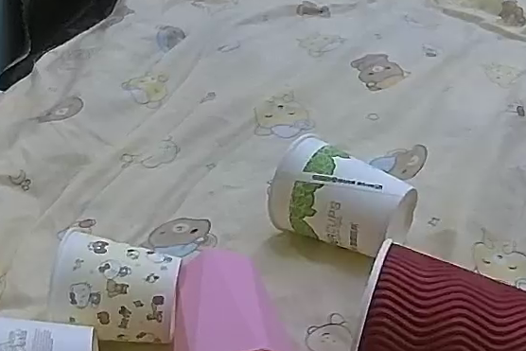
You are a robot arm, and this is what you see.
1. If the dark red ribbed cup @ <481, 335> shifted slightly left in the frame, would the horizontal distance between the dark red ribbed cup @ <481, 335> and the cartoon-print cup @ <116, 288> shrink?
Yes.
2. If the dark red ribbed cup @ <481, 335> were knocked directly away from the cartoon-print cup @ <116, 288>, would it slide toward the left or right edge of the picture?
Right.
